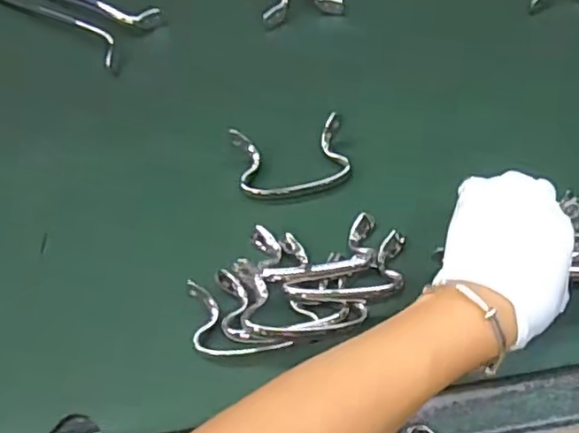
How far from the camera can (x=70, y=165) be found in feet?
2.547

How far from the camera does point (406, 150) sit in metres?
0.522

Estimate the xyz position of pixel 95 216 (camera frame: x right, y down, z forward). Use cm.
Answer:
(-22.9, 0.3, 82.0)

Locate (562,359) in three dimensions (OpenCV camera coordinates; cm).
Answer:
(19.4, 10.1, 41.3)

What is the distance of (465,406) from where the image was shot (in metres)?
0.406

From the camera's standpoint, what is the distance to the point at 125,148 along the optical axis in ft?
2.665

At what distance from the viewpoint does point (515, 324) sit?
32.4cm

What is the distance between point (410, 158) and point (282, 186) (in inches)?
4.25

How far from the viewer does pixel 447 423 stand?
0.402m

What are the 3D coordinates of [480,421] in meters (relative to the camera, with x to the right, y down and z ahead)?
(0.129, 0.140, 0.400)

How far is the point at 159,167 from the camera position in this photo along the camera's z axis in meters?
0.832

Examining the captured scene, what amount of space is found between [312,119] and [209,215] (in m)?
0.378

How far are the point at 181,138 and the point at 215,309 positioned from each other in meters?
0.418

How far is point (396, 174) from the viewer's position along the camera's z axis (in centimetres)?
51.4

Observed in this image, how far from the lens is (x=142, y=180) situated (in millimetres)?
830
